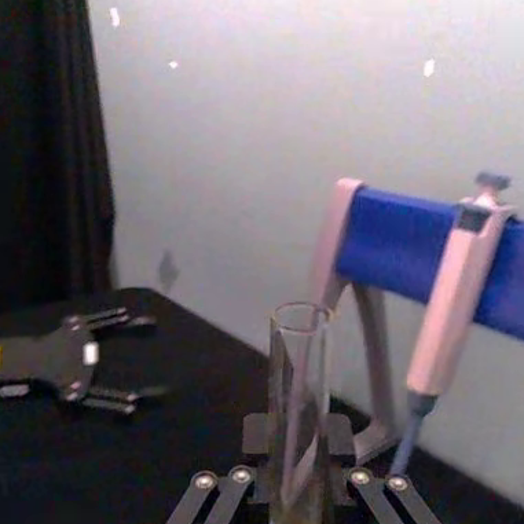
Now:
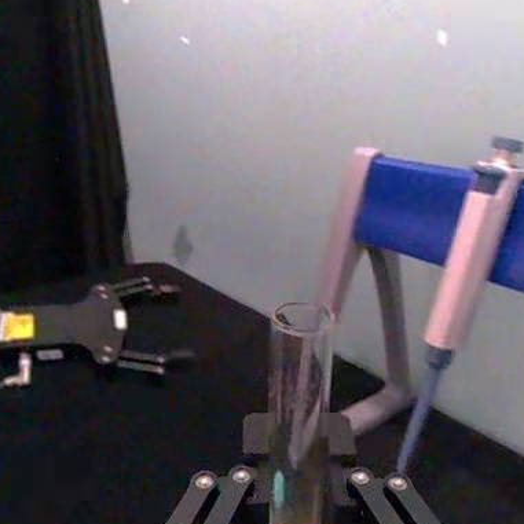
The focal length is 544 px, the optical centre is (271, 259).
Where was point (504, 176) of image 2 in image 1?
[488, 214]
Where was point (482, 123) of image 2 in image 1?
[469, 155]
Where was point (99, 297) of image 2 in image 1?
[70, 330]
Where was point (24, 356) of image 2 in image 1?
out of view
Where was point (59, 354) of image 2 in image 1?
[24, 390]
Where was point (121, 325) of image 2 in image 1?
[91, 359]
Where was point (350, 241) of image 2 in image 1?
[331, 275]
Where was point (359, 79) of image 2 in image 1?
[346, 107]
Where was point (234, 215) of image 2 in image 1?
[219, 241]
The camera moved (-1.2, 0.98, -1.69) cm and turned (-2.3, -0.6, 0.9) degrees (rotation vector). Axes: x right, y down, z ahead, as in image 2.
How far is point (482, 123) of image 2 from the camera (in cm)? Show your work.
Same point in image 1: (469, 155)
Lens distortion: small
With the camera's turn undone = (469, 155) rotated by (2.3, 0.6, -0.9) degrees = (475, 129)
Shift in x = 475 - 482 = -7 px, too small to triangulate
Depth by eye ≈ 45.9 cm
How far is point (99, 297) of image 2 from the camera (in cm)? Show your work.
Same point in image 1: (70, 330)
Lens distortion: small
With the camera's turn undone = (70, 330) rotated by (2.3, 0.6, -0.9) degrees = (78, 311)
Shift in x = 78 - 99 = -21 px
Pixels from centre = 78 - 271 = -193 px
Depth = (focal length · move right - pixels from centre · move ahead) / shift = (544 · (-1.2) - (-193) · (-1.69)) / (-21) = (-652.8 - 326.17) / (-21) = -978.97 / (-21) = 46.6 cm
